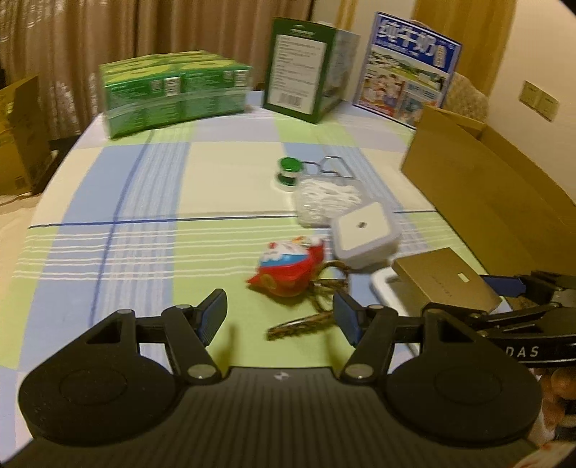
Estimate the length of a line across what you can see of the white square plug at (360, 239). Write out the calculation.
Actual size ≈ 6.6 cm
Endpoints: (332, 249), (399, 226)
Size in the image = √((399 − 332)² + (249 − 226)²) = 71 px
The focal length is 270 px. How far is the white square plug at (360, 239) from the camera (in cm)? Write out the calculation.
Distance = focal length × actual size ÷ size in the image = 270 × 6.6 ÷ 71 = 25.1 cm
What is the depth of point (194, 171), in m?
0.331
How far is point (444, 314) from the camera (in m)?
0.086
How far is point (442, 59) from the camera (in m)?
0.466
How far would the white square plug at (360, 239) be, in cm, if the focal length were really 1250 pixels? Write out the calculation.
Distance = focal length × actual size ÷ size in the image = 1250 × 6.6 ÷ 71 = 116.2 cm
